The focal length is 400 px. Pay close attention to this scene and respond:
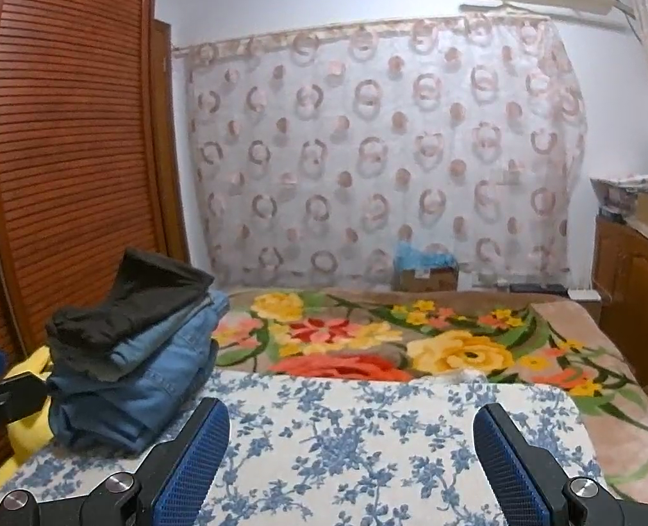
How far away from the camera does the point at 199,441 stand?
0.10 metres

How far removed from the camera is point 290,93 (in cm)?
210.6

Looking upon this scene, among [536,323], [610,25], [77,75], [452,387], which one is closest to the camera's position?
[452,387]

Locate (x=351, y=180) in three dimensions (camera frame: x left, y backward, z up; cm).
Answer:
(-14.9, -216.6, 46.0)

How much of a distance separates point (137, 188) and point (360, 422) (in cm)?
120.0

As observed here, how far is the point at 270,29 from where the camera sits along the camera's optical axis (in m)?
2.04

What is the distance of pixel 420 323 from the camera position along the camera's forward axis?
1.31 m

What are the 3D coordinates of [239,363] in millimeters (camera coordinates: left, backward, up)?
(249, -1111, -289)

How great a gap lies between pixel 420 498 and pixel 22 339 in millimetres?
984

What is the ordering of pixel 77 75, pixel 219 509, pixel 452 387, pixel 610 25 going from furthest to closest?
pixel 610 25 → pixel 77 75 → pixel 452 387 → pixel 219 509

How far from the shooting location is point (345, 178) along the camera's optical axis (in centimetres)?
216.8

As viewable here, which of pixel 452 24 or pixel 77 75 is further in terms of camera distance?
pixel 452 24

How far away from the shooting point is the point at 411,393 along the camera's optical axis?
1.594 feet

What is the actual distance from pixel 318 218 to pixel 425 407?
186.6cm

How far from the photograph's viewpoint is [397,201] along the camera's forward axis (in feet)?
7.02

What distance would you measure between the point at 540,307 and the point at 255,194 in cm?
166.3

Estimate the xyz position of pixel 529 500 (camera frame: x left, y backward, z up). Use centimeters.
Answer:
(-4.7, -6.9, -5.3)

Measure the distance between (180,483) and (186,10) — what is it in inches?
110.87

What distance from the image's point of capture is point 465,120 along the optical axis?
76.04 inches

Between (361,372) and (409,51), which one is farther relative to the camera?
(409,51)

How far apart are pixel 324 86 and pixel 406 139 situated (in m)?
0.54

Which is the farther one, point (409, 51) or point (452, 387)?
point (409, 51)

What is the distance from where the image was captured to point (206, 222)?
95.58 inches
